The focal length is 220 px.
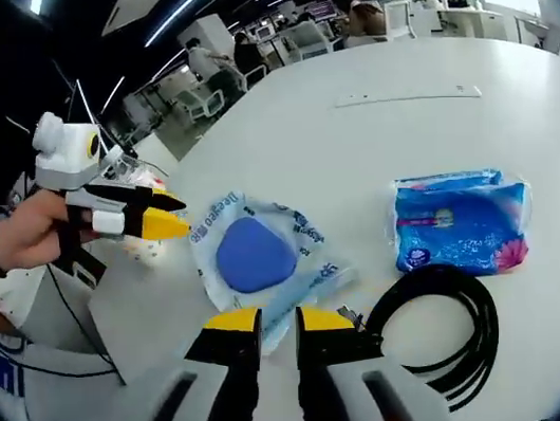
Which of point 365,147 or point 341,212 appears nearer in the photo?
point 341,212

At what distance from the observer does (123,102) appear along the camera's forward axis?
3.94m

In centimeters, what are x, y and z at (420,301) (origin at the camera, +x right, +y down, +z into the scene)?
(10.5, 6.8, 13.3)

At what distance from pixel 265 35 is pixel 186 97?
155.7 centimetres

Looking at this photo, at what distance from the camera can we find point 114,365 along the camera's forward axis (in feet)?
0.67

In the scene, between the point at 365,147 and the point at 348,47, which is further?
the point at 348,47

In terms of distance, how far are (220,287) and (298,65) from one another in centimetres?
92.0

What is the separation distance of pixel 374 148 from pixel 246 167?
0.21 meters

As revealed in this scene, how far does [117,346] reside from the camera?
229 mm

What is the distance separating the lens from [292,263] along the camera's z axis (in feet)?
0.66

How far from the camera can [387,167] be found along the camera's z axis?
234 millimetres

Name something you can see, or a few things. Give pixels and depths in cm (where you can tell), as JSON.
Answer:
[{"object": "blue tissue pack", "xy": [461, 222], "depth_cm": 14.0}, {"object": "black cable coil", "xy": [447, 314]}]

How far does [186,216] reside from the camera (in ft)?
1.20

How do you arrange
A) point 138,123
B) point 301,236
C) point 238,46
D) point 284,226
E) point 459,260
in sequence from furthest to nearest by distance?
point 138,123
point 238,46
point 284,226
point 301,236
point 459,260

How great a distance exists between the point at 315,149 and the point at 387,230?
0.18 meters

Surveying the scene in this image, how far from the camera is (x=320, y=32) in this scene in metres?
1.78

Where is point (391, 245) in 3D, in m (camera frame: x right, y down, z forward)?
(0.097, 0.031, 0.175)

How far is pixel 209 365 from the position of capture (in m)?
0.05
